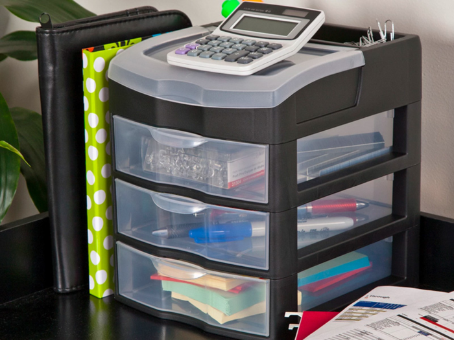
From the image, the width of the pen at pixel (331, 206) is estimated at 1.2 cm.
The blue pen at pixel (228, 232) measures 1.6 cm across.
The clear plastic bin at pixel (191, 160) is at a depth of 86.7 cm.
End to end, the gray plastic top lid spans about 22.7 cm.
